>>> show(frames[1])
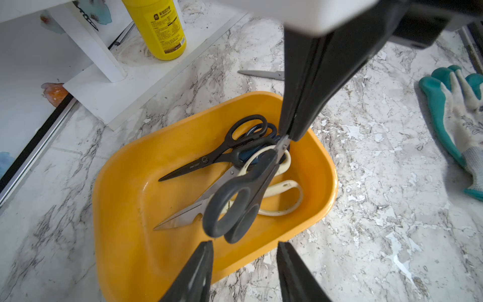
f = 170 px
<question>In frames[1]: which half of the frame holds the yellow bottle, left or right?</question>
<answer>left</answer>
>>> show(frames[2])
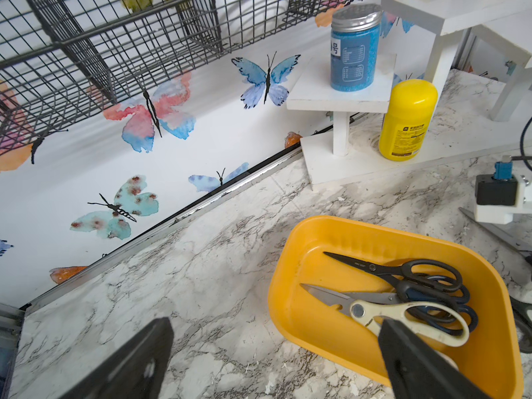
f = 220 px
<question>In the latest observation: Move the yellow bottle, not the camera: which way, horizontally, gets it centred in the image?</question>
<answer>left</answer>
